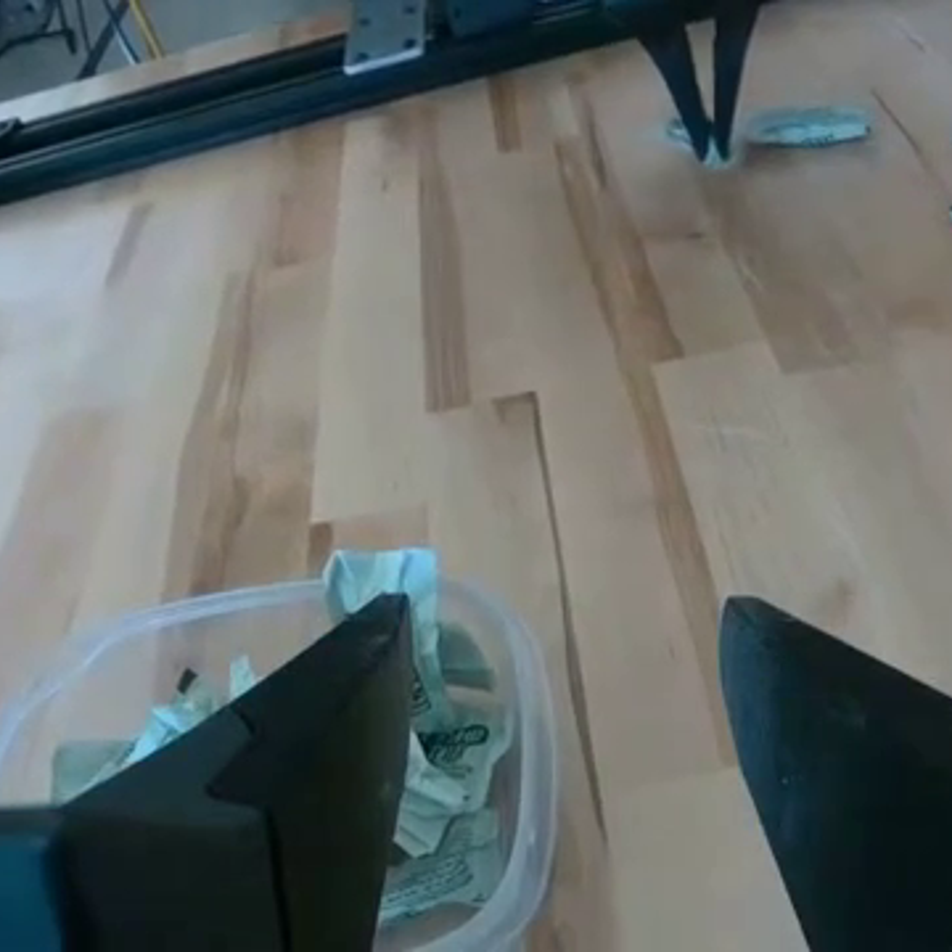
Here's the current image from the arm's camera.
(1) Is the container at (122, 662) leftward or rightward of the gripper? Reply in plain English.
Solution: Going by the photo, left.
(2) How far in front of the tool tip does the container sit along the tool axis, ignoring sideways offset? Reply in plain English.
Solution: About 15.2 cm, forward only.
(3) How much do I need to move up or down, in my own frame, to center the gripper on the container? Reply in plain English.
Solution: Approximately 9.9 cm down.
